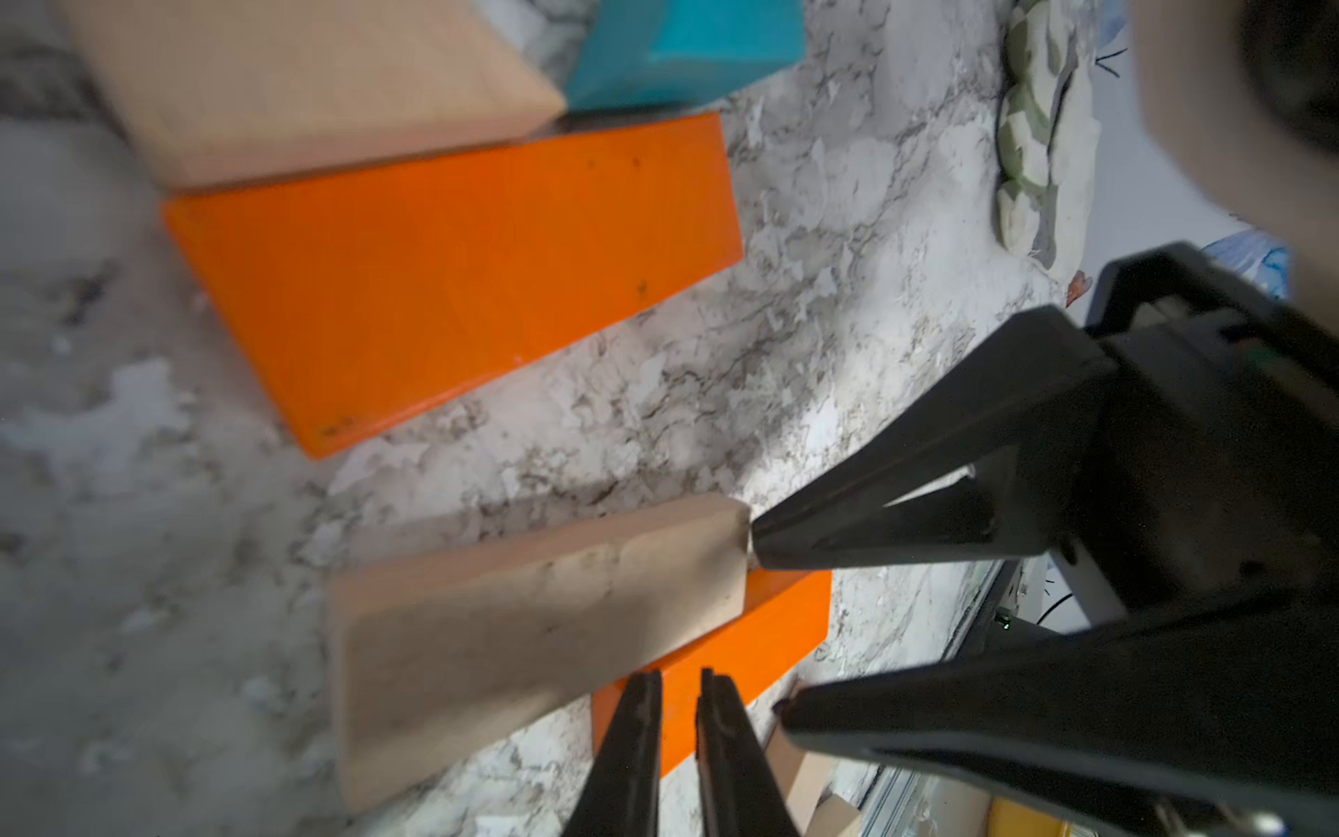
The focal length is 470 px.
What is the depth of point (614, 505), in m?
0.109
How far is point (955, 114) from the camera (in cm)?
21.6
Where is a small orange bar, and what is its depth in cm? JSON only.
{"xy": [392, 283], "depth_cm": 6.0}
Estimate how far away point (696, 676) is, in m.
0.109
